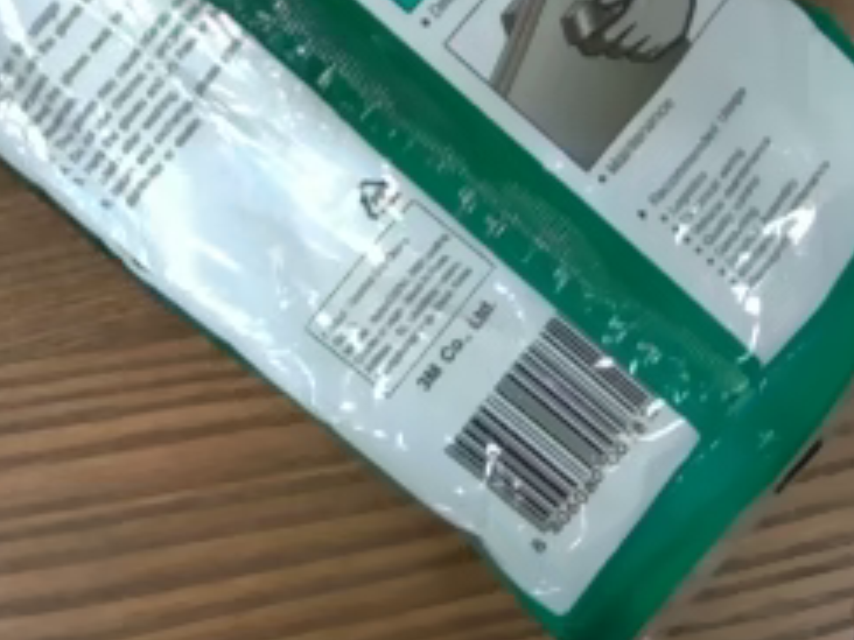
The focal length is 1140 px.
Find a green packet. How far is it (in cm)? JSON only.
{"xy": [523, 180], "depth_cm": 22.4}
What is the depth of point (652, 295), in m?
0.230
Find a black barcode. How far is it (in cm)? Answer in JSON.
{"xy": [551, 428], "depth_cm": 23.1}
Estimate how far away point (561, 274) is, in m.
0.228
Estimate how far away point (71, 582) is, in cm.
24.9
